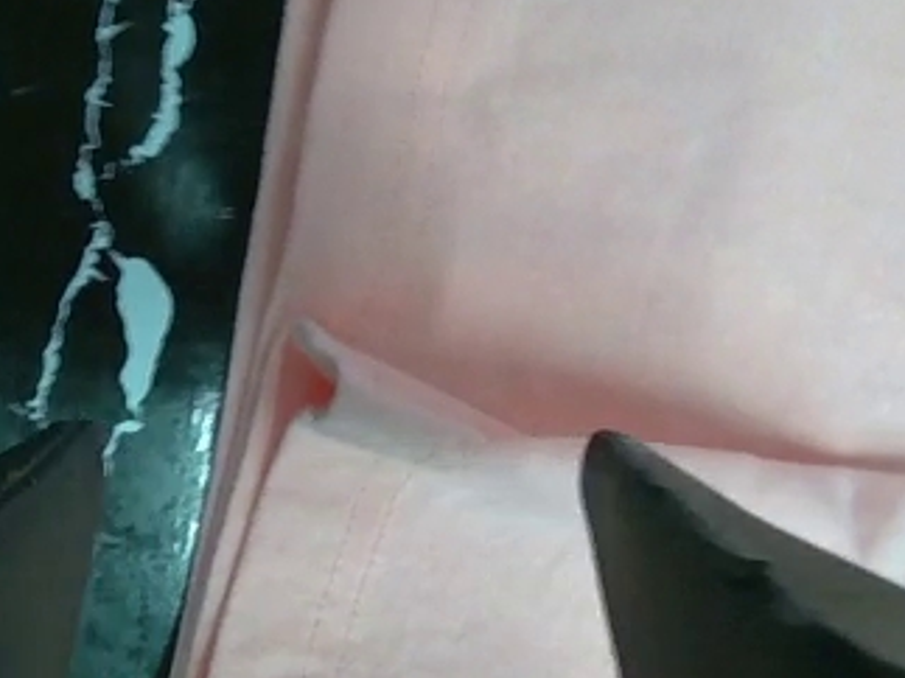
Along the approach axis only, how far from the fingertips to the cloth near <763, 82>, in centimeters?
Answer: Roughly 8.2 centimeters
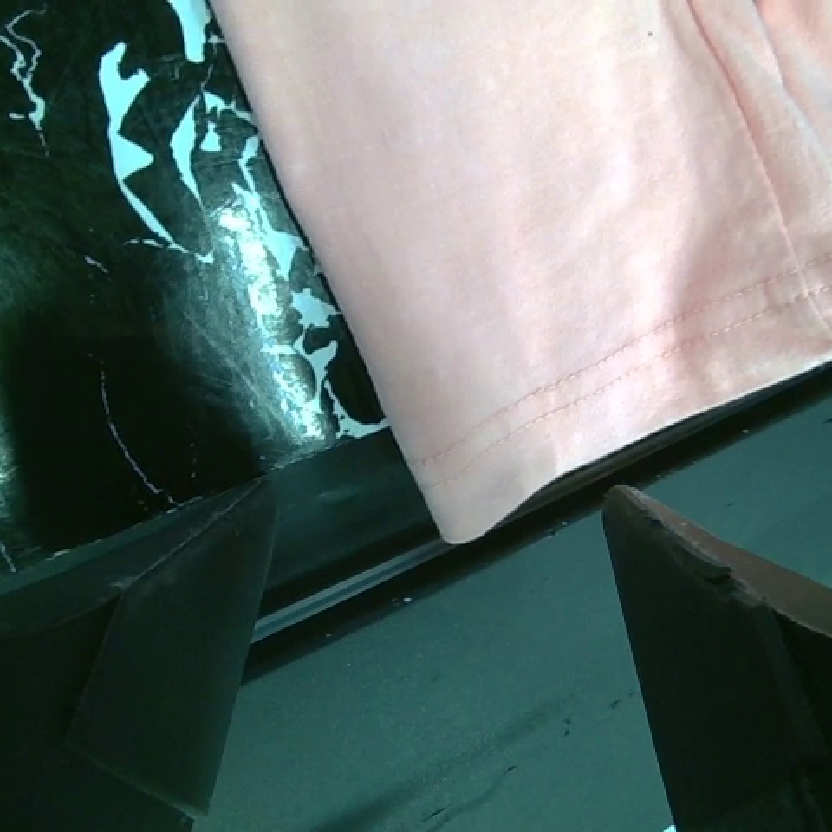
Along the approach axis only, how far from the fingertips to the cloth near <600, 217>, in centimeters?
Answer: Roughly 5.7 centimeters
